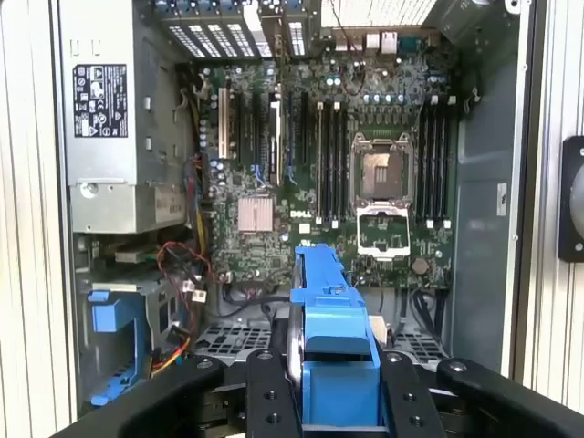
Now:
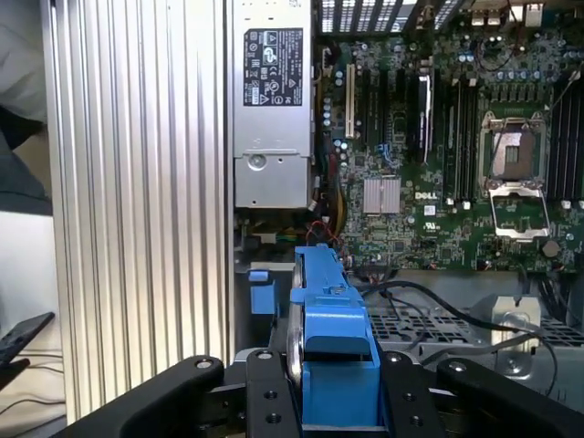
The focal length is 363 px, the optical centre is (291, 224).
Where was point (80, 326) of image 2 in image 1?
out of view
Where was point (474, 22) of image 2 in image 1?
[337, 47]
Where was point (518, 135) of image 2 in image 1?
[386, 156]
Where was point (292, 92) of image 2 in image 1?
[118, 124]
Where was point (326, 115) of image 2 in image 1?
[202, 136]
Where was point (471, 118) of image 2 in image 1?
[341, 139]
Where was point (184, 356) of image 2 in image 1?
hidden
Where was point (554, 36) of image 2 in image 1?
[418, 61]
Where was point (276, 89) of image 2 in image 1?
[104, 122]
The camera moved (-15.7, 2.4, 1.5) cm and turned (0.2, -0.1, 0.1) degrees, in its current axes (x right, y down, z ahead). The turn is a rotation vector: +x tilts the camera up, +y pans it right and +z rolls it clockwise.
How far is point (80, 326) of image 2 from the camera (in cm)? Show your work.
In image 1: out of view, so can't triangulate
Depth ≈ 53.0 cm
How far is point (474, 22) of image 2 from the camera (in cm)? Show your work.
In image 1: (337, 47)
Lens distortion: small
With the camera's turn undone = (337, 47) rotated by (-0.2, 0.1, -0.1) degrees = (337, 48)
Shift in x = 337 − 474 = -137 px
Pixels from centre = 337 − 291 = 46 px
Depth = (focal length × move right − pixels from centre × move ahead) / shift = (363 × (-15.7) − 46 × 1.5) / (-137) = (-5699.1 − 69) / (-137) = -5768.1 / (-137) = 42.1 cm
